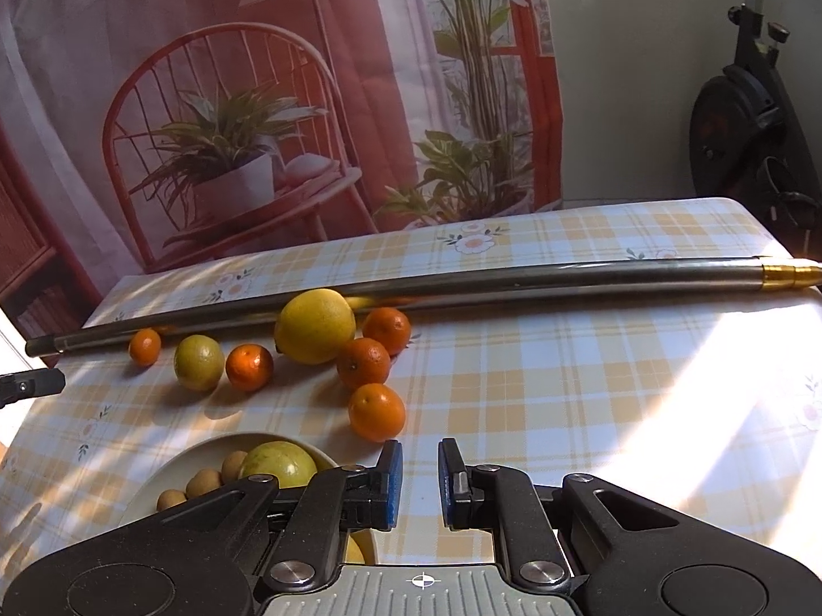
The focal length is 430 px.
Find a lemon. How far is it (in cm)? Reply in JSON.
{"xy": [316, 322], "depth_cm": 30.3}
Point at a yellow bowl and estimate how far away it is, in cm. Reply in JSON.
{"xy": [209, 453], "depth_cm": 26.2}
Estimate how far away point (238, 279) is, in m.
0.467
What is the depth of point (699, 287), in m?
0.286
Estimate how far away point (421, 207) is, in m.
0.846
